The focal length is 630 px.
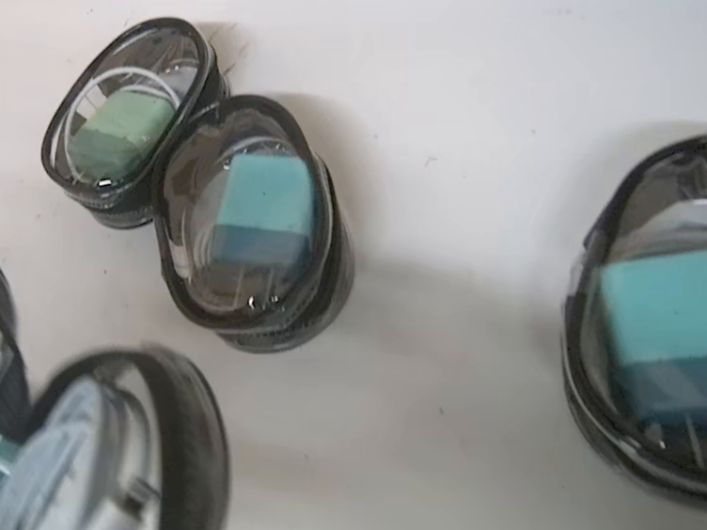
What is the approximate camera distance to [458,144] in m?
0.29

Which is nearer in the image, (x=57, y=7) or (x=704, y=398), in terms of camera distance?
(x=704, y=398)

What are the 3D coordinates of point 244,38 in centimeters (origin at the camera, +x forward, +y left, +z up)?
(34.5, 6.2, 11.8)

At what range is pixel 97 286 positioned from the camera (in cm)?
30.0

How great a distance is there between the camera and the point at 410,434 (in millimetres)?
241

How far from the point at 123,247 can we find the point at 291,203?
111 millimetres

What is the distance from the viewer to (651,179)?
226 mm

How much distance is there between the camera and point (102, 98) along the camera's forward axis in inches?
11.94

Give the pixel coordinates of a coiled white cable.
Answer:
(76, 460)

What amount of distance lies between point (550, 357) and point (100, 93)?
0.23 metres

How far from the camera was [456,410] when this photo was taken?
0.24m

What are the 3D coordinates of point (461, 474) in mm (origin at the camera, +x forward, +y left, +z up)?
(233, -34, -66)

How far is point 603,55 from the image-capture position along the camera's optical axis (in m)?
0.29

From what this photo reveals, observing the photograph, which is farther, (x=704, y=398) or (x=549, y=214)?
(x=549, y=214)

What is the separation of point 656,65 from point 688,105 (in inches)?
0.84

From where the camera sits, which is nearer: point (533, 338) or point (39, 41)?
point (533, 338)

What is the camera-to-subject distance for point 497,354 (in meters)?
0.25

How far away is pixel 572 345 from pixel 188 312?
132 mm

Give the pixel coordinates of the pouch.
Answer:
[180, 432]
